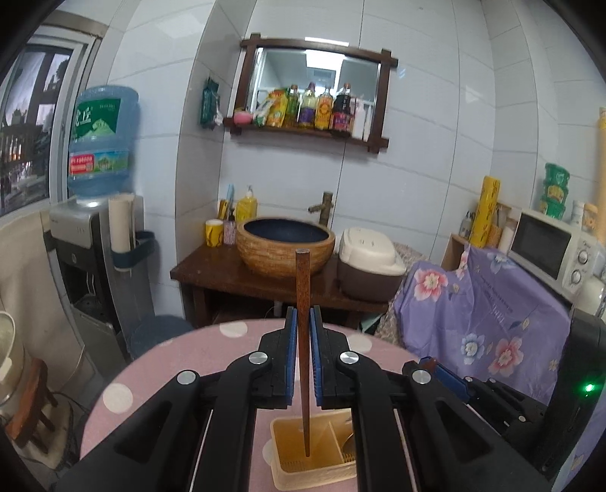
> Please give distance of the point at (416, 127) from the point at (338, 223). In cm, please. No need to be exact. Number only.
65
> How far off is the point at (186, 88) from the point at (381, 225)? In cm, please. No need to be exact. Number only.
107
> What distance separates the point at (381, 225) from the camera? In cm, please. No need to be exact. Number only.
114
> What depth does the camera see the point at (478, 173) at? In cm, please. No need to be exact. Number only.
99
